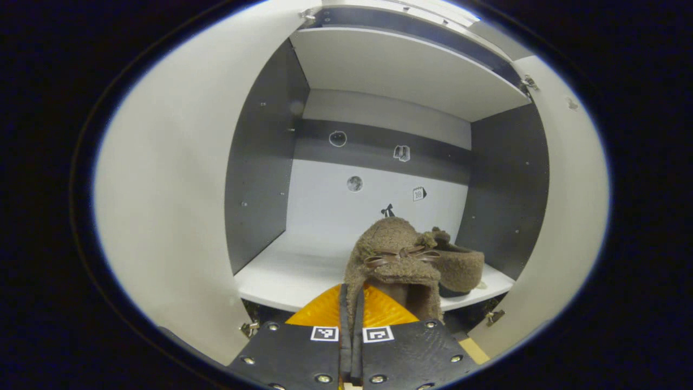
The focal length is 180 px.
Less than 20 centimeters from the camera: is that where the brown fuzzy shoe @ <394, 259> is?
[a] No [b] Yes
b
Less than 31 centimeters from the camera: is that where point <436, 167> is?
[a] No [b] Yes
a
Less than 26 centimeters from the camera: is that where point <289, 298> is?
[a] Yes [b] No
a
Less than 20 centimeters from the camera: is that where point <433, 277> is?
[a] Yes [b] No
a
